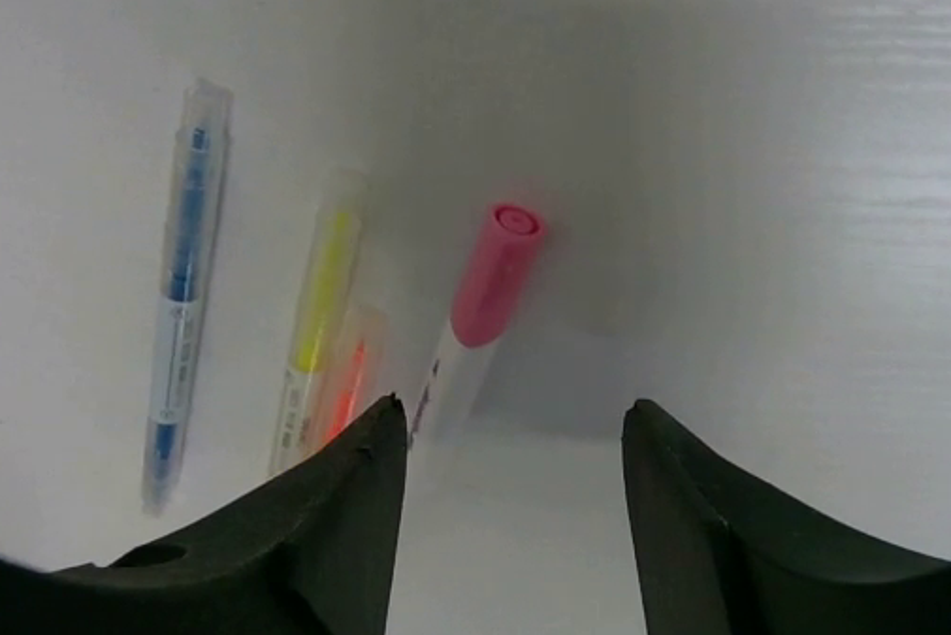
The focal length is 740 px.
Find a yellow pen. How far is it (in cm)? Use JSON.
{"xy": [339, 215], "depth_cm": 15.7}
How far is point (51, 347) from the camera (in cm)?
20.3
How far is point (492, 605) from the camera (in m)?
0.23
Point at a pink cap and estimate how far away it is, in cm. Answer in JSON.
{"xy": [511, 238], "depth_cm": 14.6}
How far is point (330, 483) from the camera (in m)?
0.10
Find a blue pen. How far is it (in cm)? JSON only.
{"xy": [202, 140], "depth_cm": 15.3}
